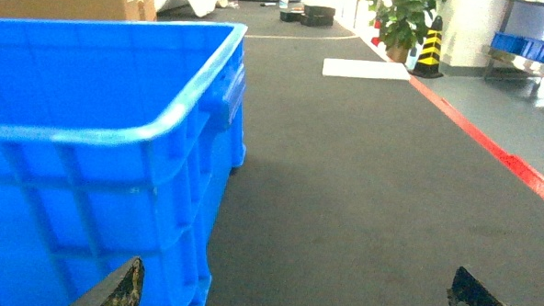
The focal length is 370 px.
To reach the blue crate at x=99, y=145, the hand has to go left.
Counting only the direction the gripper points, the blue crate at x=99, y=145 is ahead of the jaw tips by 8.1 centimeters.
